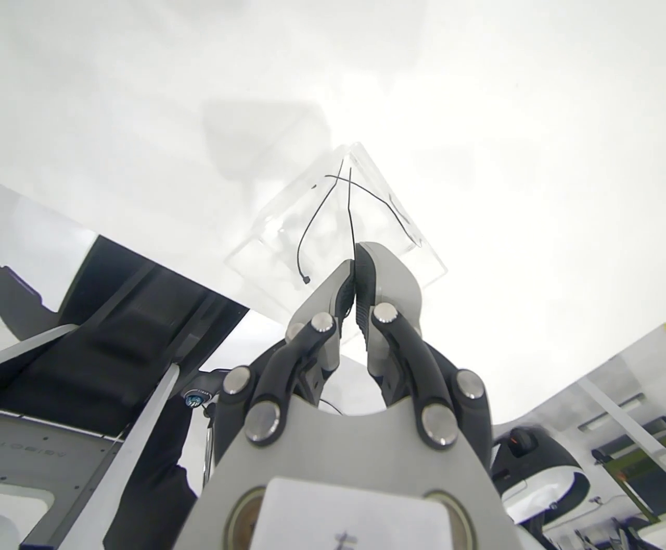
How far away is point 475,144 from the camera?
15.5cm

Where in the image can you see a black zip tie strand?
(350,208)

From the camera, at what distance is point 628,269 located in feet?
0.71

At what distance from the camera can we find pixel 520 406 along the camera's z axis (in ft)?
0.97

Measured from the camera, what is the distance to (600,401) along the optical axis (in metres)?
1.25

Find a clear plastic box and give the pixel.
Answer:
(432,260)

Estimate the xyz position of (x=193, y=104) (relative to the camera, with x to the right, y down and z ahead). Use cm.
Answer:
(-8.9, -8.5, 12.9)

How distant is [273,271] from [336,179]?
0.08 metres

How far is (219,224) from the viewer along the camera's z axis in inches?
6.26

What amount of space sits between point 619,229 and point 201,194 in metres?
0.33

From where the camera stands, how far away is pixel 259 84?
0.422ft

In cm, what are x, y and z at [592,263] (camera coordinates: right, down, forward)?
(21.6, 0.6, 20.9)

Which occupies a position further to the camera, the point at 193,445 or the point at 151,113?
the point at 193,445

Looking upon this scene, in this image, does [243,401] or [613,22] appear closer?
[243,401]

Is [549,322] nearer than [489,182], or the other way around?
[489,182]

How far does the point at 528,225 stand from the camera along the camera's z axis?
18.6cm

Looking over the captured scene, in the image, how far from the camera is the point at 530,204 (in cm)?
17.9

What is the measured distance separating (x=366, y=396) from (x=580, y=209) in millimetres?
1400

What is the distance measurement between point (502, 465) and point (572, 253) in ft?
6.61
